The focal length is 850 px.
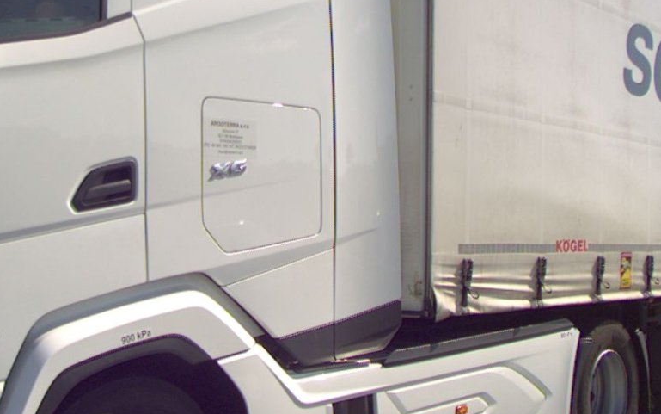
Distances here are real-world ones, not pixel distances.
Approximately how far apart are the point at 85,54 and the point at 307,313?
1466 millimetres

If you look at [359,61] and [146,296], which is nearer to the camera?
[146,296]

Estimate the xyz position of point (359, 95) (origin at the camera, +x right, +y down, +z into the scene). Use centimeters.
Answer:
(12, -50, 412)

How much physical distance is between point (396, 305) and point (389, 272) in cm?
16

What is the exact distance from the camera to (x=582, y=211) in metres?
5.67

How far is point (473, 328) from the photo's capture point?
218 inches

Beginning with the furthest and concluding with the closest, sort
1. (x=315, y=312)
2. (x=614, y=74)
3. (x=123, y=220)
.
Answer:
(x=614, y=74)
(x=315, y=312)
(x=123, y=220)

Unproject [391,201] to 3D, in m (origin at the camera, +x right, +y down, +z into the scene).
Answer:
(0.28, -0.02, 4.31)

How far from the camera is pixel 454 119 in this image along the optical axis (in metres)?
4.76

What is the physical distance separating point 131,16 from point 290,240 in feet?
3.91

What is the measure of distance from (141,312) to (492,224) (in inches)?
93.5

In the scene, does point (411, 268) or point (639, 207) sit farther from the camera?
point (639, 207)

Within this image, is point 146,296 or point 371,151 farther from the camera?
point 371,151

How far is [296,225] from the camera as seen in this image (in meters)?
3.78

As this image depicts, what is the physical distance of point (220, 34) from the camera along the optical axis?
3.46 metres

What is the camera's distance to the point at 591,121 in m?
5.76

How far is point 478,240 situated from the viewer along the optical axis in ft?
15.7

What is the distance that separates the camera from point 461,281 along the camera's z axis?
4.71 m

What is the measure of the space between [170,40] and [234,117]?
43 cm

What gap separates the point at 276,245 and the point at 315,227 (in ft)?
0.86

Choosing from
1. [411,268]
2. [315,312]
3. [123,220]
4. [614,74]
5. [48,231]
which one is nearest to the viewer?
[48,231]

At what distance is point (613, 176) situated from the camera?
6034mm

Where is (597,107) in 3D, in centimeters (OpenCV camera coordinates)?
(168, -61, 589)
